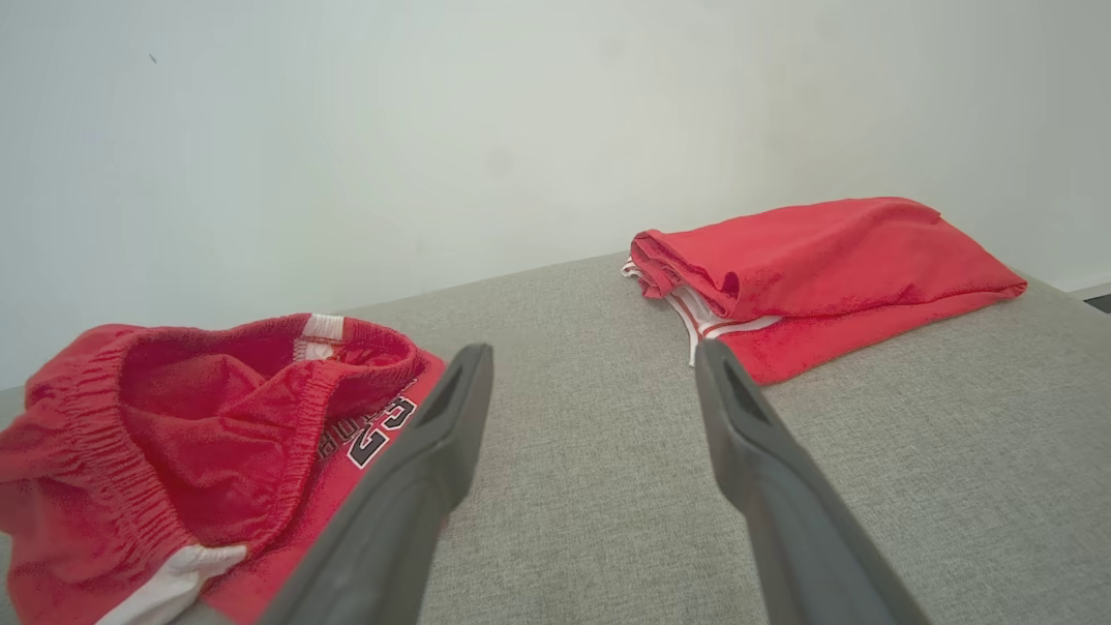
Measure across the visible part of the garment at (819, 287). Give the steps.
Actual size ≈ 20.0 cm
Endpoints: (677, 312), (995, 258)
Size in the image = √((995 - 677)² + (312 - 258)²) = 323 px
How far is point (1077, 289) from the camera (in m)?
0.726
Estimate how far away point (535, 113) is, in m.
0.541
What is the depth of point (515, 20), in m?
0.499
